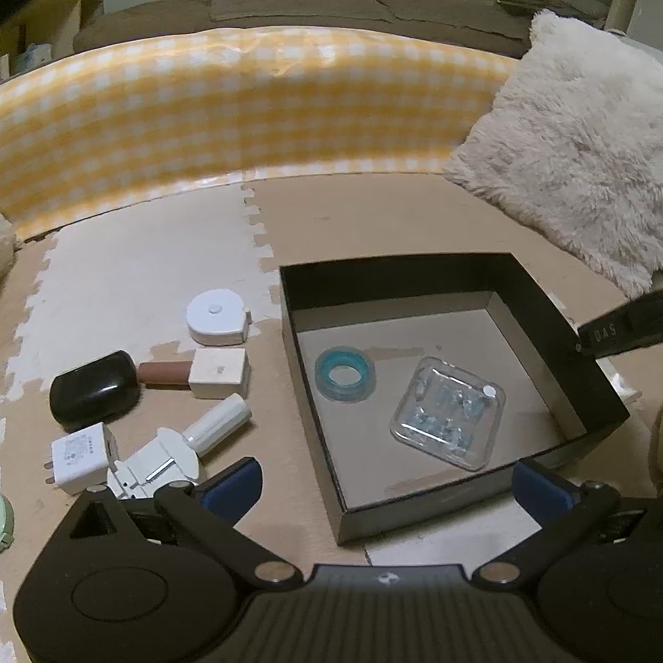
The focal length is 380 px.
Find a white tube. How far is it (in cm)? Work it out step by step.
Pixel: (217, 423)
Edge pixels: (207, 411), (228, 438)
Size in the image = sqrt((228 - 207)^2 + (438 - 411)^2) = 34 px
Actual size: about 2.1 cm
Distance = focal length * actual size / size in the image = 380 * 2.1 / 34 = 23.5 cm
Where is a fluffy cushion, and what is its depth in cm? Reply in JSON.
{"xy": [592, 169], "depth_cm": 39.0}
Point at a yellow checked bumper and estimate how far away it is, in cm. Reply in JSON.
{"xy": [209, 112], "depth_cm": 34.2}
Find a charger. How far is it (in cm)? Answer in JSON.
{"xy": [80, 453], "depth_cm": 18.3}
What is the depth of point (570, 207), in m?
0.43
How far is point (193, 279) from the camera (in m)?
0.33
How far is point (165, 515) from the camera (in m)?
0.08
